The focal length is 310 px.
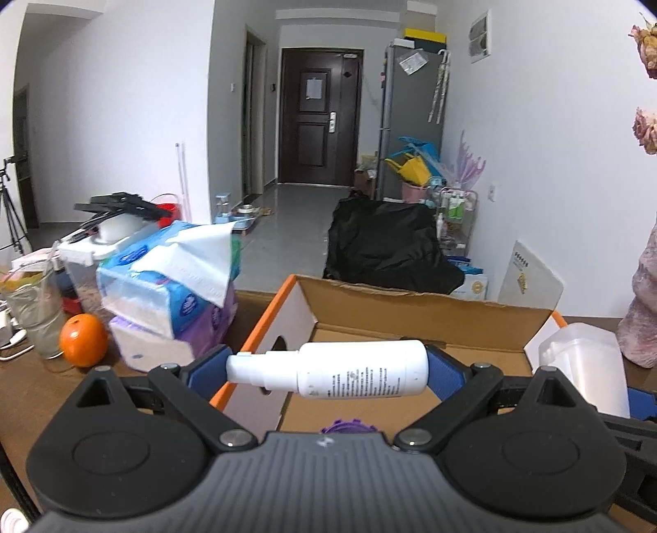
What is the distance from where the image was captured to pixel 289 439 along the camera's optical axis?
59mm

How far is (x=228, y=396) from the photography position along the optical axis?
193 millimetres

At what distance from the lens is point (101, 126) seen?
2.083m

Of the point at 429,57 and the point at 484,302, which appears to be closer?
the point at 484,302

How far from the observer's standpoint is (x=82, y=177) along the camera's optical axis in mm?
2328

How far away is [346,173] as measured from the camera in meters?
4.343

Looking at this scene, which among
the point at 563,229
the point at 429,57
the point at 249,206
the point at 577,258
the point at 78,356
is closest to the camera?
the point at 78,356

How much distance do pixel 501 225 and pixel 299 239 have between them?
1662 mm

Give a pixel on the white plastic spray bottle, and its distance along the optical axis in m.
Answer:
(349, 370), 0.125 m

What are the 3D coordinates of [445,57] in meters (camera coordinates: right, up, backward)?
(1.049, 1.916, -2.073)

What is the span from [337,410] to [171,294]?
179 millimetres

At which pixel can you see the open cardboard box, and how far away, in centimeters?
(410, 315), 34.0 centimeters

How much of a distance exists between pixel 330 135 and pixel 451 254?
303.6 centimetres

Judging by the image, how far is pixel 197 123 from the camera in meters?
2.115

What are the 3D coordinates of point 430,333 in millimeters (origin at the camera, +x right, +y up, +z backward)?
(123, -71, -346)

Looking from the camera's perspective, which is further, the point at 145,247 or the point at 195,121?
the point at 195,121

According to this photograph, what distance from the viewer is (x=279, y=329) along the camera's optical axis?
28.4 cm

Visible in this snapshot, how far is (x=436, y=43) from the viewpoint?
82.34 inches

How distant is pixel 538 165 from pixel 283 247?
6.258 ft
